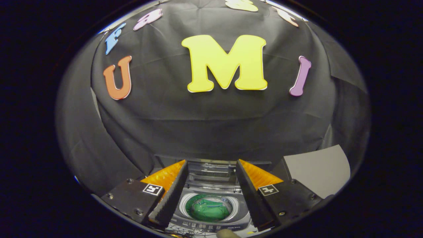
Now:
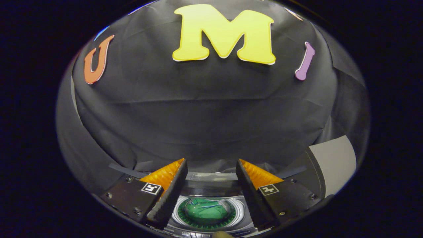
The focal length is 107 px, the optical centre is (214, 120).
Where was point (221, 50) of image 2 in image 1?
[222, 82]
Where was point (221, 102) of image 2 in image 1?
[226, 121]
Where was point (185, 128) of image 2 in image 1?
[199, 141]
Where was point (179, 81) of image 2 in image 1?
[194, 106]
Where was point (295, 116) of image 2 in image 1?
[293, 128]
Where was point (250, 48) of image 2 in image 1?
[245, 77]
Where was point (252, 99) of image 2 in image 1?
[251, 118]
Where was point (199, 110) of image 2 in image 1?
[210, 127]
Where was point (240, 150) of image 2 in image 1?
[244, 159]
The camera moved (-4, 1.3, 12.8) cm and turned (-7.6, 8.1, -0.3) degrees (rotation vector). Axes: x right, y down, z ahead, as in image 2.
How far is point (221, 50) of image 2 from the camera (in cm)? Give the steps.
Match in image 1: (222, 82)
Lens distortion: too large to triangulate
Estimated depth ≈ 25.1 cm
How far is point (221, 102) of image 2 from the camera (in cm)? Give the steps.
Match in image 1: (226, 121)
Lens distortion: small
Without the rotation = (226, 121) rotated by (7.6, -8.1, 0.3) degrees = (211, 107)
Disparity in x = 211 - 221 = -10 px
Pixels from centre = 211 - 214 = -3 px
Depth = (focal length · move right - pixels from centre · move ahead) / disparity = (107 · (-4) - (-3) · 12.8) / (-10) = (-428 - (-38.4)) / (-10) = -389.6 / (-10) = 39.0 cm
